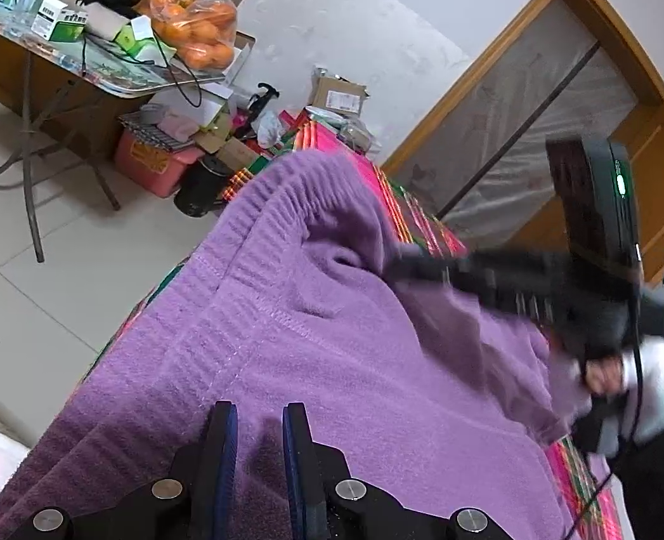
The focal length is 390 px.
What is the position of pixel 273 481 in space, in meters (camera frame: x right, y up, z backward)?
(-0.017, -0.067, -0.111)

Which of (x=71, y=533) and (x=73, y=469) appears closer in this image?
(x=71, y=533)

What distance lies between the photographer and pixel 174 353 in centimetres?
11.7

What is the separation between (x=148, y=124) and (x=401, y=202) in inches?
45.03

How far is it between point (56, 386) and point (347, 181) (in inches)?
31.76

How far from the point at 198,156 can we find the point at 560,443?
4.703 feet

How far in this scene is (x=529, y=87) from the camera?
169.9 cm

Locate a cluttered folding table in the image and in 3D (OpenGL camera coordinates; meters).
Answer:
[78, 48], at (-0.477, 0.470, -0.574)

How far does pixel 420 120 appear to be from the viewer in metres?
1.623

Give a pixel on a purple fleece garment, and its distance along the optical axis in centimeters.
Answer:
(299, 359), 15.6 centimeters

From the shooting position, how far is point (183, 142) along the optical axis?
4.411 ft

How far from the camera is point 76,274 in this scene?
906 millimetres

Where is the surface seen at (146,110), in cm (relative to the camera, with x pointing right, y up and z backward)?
(-67.7, 63.4, -128.7)

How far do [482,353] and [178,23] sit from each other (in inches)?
39.50

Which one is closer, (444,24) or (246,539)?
(246,539)

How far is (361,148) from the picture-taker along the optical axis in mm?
1497

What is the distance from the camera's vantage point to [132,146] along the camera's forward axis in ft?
4.248

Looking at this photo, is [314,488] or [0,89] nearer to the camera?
[314,488]

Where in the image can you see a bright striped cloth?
(400,194)

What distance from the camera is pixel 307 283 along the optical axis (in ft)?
0.632
